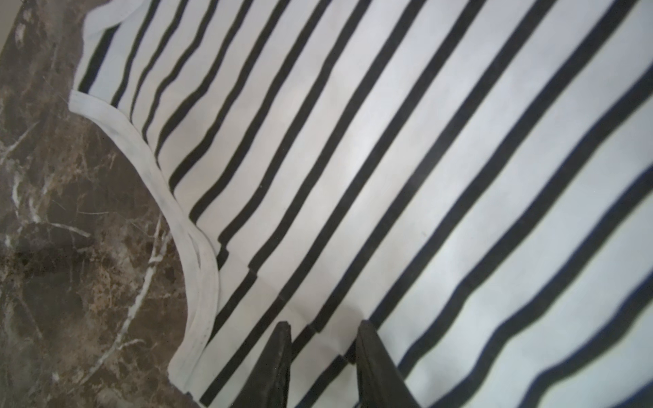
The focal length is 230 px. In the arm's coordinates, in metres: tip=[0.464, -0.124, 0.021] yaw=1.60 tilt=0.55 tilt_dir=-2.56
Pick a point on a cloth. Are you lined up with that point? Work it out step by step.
Cloth: at (393, 162)
Spot straight below the gripper: (328, 323)
Gap right in the image ≈ 0.028 m
Gap up in the image ≈ 0.066 m
Image right, in the arm's axes = (cos(yaw), sin(yaw)) = (cos(1.60), sin(1.60)) = (-0.029, 1.000)
Image up, in the arm's axes = (-sin(yaw), cos(yaw)) = (-1.000, -0.029)
Move = gap right × image right + gap up × image up = 0.028 × (-0.029, 1.000) + 0.066 × (-1.000, -0.029) = (-0.067, 0.026) m
Target = tip + move = (0.464, -0.124) + (-0.067, 0.026) = (0.397, -0.098) m
Length of the move = √((-0.067)² + 0.026²) = 0.072 m
Lined up (within 0.02 m)? 0.072 ≥ 0.02, so no
